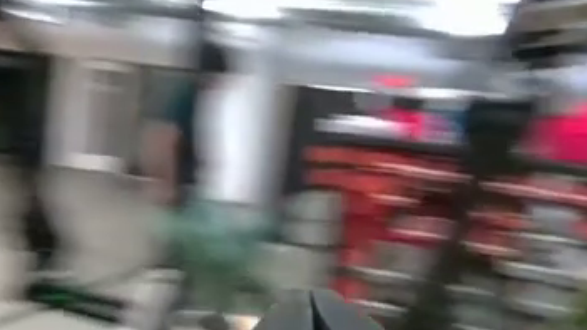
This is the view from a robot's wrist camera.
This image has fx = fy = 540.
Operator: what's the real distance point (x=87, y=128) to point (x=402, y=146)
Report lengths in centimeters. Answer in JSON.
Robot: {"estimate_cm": 278}
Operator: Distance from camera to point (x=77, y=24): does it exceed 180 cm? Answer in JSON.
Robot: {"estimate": true}
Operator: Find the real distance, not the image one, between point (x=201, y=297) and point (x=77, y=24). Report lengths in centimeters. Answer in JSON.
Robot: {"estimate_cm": 428}
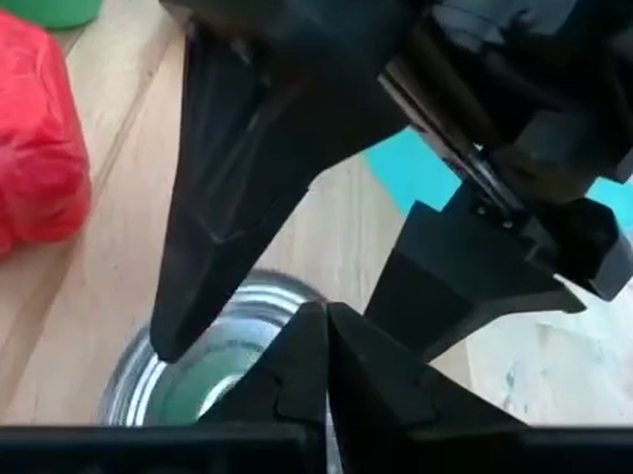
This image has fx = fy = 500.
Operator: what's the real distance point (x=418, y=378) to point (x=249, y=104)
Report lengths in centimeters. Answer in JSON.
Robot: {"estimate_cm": 7}
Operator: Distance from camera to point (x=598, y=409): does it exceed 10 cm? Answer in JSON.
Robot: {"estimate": true}
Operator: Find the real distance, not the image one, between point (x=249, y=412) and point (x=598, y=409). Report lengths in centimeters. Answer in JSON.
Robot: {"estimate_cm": 26}
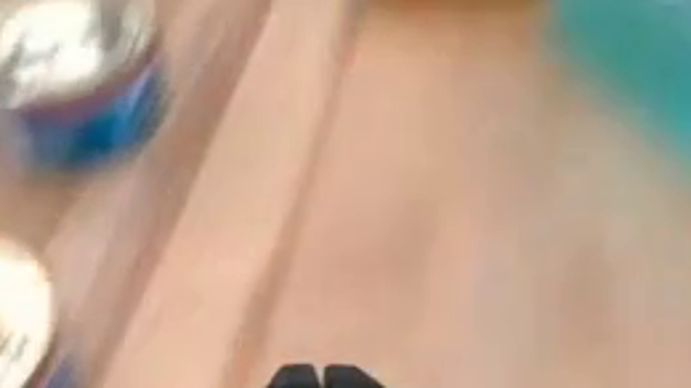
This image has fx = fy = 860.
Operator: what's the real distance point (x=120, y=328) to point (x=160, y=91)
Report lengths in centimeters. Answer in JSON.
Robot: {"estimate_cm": 11}
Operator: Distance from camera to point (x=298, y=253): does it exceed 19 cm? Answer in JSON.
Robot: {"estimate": true}
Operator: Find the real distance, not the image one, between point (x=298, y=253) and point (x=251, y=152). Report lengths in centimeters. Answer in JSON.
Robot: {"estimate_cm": 6}
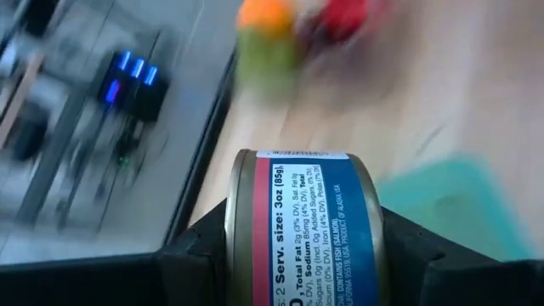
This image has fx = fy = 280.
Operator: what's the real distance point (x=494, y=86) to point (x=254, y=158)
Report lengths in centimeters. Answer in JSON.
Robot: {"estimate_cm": 24}
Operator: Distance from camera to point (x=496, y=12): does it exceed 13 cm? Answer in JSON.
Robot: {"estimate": true}
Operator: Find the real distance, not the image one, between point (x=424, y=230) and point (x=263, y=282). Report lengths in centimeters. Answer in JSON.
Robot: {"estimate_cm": 4}
